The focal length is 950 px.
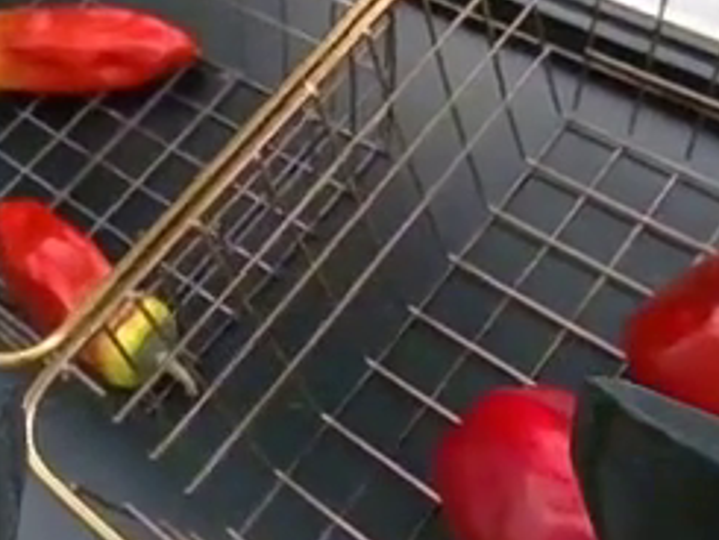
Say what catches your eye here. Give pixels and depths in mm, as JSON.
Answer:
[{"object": "red pepper", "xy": [74, 51], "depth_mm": 455}]

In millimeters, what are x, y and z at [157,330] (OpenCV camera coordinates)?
(-85, 25, 390)

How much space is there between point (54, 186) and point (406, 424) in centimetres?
21.0

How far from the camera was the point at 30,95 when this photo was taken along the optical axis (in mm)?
487

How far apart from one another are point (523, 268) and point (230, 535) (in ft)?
0.522

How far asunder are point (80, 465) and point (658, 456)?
32.6 centimetres

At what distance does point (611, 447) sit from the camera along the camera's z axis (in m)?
0.102

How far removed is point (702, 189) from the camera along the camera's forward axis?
0.410 meters

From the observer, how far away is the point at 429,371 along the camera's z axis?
38.4 centimetres

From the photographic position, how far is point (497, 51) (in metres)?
0.459

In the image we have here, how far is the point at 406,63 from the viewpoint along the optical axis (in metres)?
0.465

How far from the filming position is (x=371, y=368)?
38.6 centimetres

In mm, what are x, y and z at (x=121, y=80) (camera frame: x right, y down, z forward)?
(-120, -95, 465)

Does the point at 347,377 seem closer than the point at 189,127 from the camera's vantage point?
Yes

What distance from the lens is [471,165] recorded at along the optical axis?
0.429 m

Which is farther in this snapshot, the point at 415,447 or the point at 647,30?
the point at 647,30

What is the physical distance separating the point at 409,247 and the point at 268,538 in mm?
135

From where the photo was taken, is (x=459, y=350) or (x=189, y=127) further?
(x=189, y=127)
